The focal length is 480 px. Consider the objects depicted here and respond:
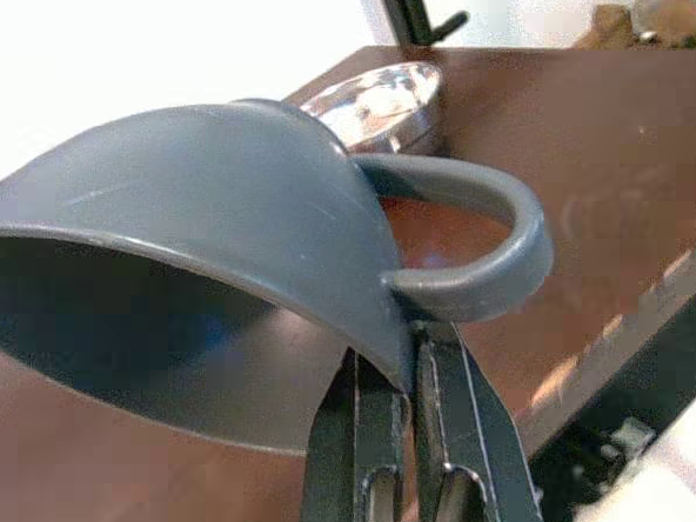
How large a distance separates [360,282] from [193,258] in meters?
0.026

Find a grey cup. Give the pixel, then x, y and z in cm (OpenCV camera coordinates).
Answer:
[205, 316], at (-4.3, 1.7, 14.6)

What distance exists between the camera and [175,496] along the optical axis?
0.251 metres

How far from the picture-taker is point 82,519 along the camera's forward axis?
26.7cm

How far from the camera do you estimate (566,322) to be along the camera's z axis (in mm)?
226

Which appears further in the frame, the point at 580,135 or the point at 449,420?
the point at 580,135

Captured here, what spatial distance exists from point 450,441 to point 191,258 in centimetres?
4.4

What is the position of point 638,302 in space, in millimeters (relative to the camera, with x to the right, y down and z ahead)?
(135, 19, 218)

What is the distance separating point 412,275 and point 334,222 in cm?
1.6

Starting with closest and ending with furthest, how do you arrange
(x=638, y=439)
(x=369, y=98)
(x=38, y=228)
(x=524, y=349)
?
(x=38, y=228) → (x=524, y=349) → (x=369, y=98) → (x=638, y=439)

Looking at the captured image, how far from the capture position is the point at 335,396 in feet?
0.256

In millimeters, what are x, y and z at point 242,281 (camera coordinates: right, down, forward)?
(-14, 3, 63)

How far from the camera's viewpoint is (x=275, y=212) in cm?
7.4

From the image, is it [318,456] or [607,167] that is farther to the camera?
[607,167]

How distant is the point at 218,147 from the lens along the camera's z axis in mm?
81

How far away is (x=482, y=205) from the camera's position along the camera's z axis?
0.293 ft

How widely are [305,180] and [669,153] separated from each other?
0.954ft

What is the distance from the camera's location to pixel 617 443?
692 mm
